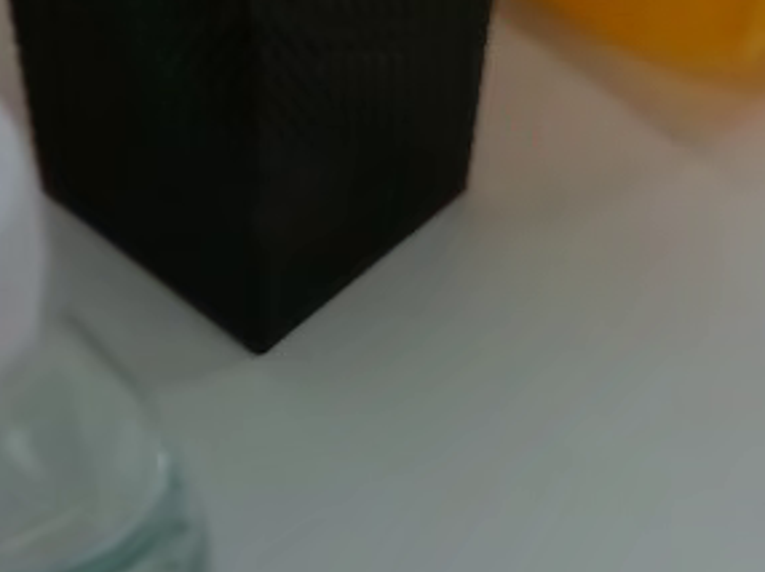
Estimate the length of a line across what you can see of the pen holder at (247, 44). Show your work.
Physical size: about 9.5 cm
Opposite edges: (22, 78), (480, 78)
Apparent size = 480 - 22 = 458 px
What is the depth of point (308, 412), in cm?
34.0
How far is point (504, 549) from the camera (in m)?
0.32
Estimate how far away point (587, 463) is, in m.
0.34
